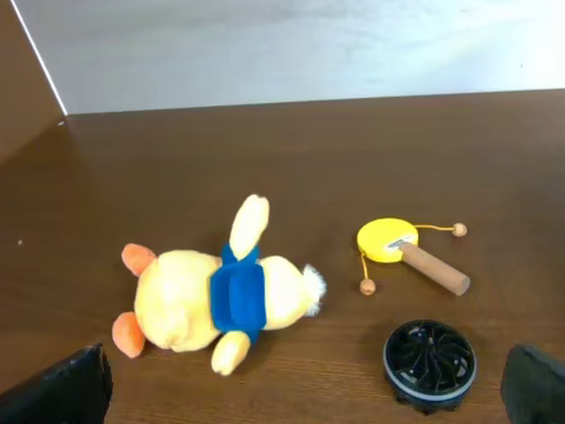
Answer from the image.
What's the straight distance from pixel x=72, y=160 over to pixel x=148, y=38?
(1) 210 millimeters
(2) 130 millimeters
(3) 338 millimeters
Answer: (1)
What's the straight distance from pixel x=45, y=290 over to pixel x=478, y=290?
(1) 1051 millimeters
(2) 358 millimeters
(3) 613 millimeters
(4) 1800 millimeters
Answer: (2)
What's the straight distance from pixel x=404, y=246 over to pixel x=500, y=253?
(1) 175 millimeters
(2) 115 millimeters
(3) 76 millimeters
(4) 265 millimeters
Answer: (3)
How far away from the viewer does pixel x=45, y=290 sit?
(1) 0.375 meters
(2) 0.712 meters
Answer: (1)
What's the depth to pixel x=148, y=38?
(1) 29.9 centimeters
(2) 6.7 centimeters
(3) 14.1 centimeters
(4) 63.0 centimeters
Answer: (4)
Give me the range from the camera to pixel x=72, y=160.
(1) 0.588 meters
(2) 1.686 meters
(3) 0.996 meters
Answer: (1)
